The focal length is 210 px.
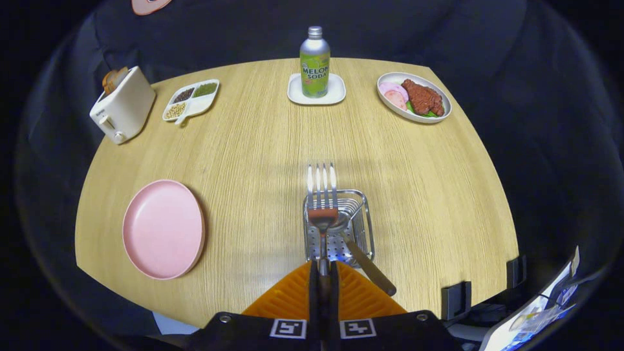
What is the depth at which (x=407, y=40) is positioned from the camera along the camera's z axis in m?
0.533

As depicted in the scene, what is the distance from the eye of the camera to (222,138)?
42.0cm

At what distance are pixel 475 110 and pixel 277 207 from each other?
957 mm

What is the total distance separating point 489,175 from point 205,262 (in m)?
0.585

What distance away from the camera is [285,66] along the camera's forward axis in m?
0.575

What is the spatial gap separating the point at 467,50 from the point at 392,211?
0.767m

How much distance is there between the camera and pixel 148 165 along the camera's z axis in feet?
1.273

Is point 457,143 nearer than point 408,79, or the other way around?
point 457,143

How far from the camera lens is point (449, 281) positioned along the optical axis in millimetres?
243

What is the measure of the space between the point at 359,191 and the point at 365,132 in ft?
0.503

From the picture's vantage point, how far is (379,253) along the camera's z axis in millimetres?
282

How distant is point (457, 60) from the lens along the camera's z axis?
543mm

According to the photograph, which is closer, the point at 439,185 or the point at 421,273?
the point at 421,273

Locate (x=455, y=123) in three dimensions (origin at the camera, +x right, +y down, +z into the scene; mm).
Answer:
(350, -148, 421)

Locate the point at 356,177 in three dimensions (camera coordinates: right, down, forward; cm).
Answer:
(7.6, 0.4, 35.6)

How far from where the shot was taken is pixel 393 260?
275 millimetres

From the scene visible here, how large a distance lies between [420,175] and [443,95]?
289 millimetres

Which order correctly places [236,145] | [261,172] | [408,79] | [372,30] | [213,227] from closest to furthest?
[213,227], [261,172], [236,145], [408,79], [372,30]

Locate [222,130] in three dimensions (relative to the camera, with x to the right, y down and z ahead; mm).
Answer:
(-200, -115, 432)

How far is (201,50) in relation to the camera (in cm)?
58.9

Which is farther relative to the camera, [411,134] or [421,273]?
[411,134]

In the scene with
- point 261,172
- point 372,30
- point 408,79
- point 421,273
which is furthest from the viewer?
point 372,30

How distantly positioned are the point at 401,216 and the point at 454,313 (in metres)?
0.215
